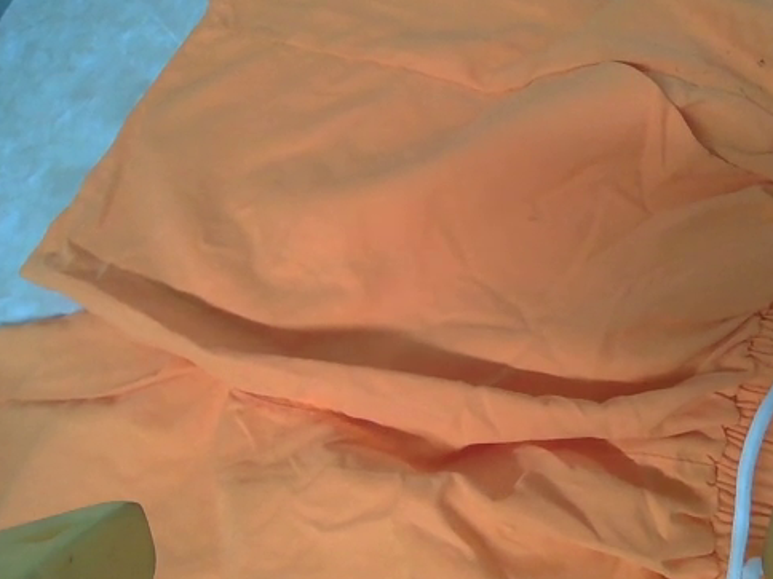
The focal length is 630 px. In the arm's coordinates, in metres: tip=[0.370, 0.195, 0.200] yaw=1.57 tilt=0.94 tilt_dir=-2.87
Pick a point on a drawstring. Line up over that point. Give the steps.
Drawstring: pixel (745, 576)
Spot straight below the gripper: (600, 566)
Offset right in the picture ≈ 0.048 m
Offset up in the picture ≈ -0.004 m
Picture right, in the arm's axes = (cos(yaw), sin(yaw)) = (cos(1.57), sin(1.57)) = (0.001, 1.000)
Picture up, in the arm's axes = (-sin(yaw), cos(yaw)) = (-1.000, 0.001)
Move = offset right · picture right + offset up · picture up = 0.048 · (0.001, 1.000) + (-0.004) · (-1.000, 0.001) = (0.004, 0.048) m
Target = tip + move = (0.370, 0.195) + (0.004, 0.048) = (0.374, 0.243) m
Distance to move = √(0.004² + 0.048²) = 0.048 m
Lined up before the move (within 0.02 m)? 0.048 ≥ 0.02, so no
